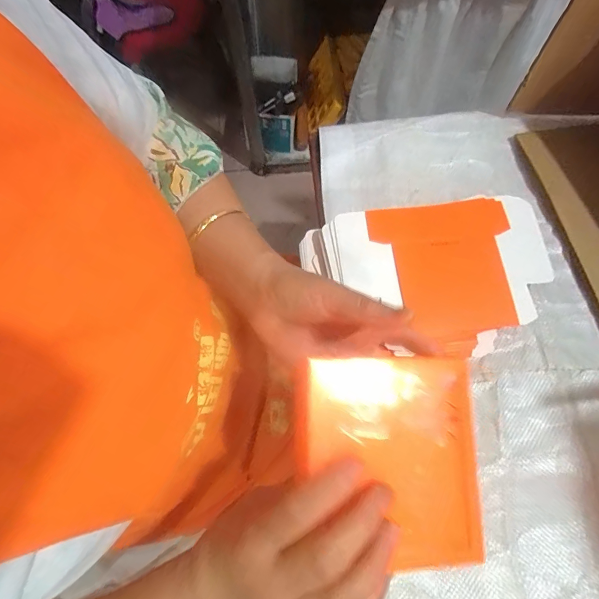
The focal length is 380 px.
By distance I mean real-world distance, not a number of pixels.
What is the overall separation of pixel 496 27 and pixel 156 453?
1225 mm

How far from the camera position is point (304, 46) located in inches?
51.62

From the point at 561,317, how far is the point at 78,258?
50.0cm

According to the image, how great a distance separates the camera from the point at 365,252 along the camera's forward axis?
0.46m

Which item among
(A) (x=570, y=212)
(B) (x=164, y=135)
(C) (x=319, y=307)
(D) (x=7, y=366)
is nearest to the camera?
(D) (x=7, y=366)

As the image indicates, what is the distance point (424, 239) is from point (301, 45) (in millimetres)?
1184

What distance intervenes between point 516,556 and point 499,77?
3.885 ft

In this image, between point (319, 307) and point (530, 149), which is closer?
point (319, 307)

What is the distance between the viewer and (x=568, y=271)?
0.48 metres

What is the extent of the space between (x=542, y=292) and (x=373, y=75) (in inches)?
34.05

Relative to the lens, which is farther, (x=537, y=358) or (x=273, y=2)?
(x=273, y=2)

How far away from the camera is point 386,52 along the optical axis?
99.8 cm

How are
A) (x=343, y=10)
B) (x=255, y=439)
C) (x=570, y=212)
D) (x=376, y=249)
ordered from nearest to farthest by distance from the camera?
(x=255, y=439) < (x=376, y=249) < (x=570, y=212) < (x=343, y=10)

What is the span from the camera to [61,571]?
0.632 ft

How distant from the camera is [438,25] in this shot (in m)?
0.91

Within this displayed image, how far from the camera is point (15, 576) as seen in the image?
157 millimetres

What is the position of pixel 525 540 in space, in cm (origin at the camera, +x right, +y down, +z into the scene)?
(22.0, 23.6, 37.1)

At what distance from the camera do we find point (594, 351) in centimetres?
43.6

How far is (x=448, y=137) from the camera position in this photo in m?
0.57

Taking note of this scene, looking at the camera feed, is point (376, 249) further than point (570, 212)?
No

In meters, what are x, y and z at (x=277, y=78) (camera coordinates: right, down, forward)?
(-0.073, -0.739, 1.272)

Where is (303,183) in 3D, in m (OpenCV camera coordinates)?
(0.013, -0.407, 1.339)
